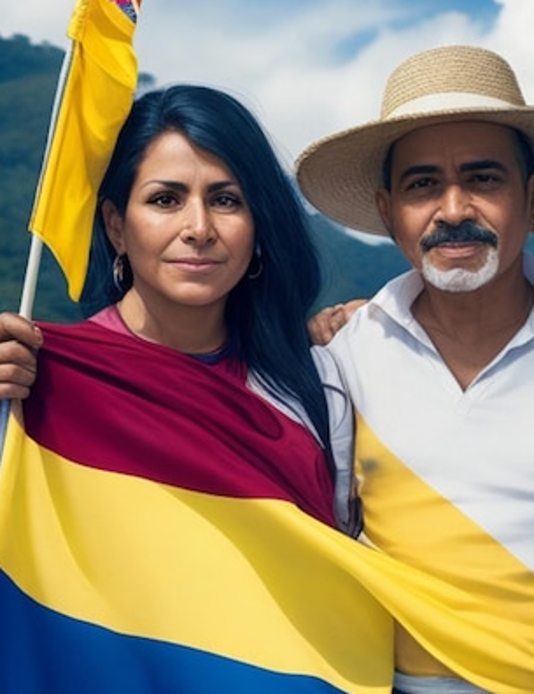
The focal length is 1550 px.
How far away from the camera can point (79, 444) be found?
2362 mm

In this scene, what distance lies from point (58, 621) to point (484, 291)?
0.84 meters

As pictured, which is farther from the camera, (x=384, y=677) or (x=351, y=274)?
(x=351, y=274)

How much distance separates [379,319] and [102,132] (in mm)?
554

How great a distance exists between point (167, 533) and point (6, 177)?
509 inches

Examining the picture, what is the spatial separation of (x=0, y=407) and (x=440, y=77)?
87 cm

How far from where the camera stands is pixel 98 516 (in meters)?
2.33

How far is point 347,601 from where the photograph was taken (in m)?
2.36

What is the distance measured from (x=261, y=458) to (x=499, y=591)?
1.37 feet

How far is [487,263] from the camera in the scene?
239cm

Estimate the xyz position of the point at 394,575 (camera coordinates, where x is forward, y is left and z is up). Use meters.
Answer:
(2.30, -0.19, -0.34)

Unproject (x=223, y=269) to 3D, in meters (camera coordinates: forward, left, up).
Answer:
(2.40, 0.07, 0.12)

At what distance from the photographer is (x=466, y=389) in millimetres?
2431

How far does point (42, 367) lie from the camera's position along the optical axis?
2364mm

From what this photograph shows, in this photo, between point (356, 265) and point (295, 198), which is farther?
point (356, 265)

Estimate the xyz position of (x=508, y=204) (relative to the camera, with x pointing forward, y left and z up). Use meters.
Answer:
(2.44, -0.38, 0.22)

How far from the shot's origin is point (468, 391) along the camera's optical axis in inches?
94.8

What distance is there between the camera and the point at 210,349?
2.52m

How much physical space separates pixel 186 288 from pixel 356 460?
0.39 m

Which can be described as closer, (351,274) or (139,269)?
(139,269)

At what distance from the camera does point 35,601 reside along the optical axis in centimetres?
227
